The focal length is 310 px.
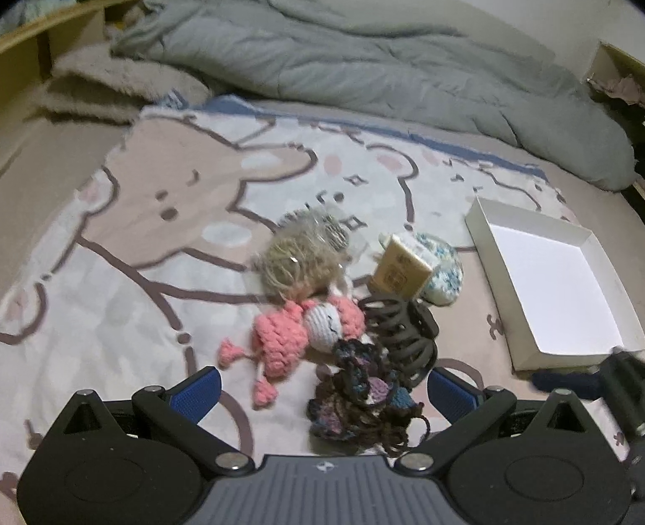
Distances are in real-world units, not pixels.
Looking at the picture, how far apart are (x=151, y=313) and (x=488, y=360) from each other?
14.84 inches

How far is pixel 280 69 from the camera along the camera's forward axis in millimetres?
632

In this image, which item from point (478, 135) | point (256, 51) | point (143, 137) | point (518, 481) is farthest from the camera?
point (478, 135)

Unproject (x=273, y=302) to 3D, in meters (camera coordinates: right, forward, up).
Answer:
(-0.051, 0.323, -0.041)

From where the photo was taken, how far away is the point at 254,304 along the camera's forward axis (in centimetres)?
31.8

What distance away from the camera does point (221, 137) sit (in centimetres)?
51.4

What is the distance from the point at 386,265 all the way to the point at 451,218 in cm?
22.2

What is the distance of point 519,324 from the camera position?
0.307 metres

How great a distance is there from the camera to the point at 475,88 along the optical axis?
721 millimetres

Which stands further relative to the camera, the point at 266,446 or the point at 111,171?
the point at 111,171

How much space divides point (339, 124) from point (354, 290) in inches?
15.40

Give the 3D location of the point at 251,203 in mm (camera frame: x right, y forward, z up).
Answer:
(-97, 421, 82)

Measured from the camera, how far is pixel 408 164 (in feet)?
1.776

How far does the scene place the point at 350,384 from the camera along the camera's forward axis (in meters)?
0.219

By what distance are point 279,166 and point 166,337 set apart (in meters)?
0.316

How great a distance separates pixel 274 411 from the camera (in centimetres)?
24.6

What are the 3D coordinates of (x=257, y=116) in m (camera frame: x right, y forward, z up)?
(-0.125, 0.555, 0.285)

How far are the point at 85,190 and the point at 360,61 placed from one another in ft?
2.287

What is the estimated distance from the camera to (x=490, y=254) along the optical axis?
1.280 ft

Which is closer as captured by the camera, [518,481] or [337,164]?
[518,481]

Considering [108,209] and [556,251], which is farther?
[556,251]

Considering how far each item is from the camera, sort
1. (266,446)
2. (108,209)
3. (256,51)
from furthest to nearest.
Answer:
1. (256,51)
2. (108,209)
3. (266,446)

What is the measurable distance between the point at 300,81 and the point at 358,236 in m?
0.481
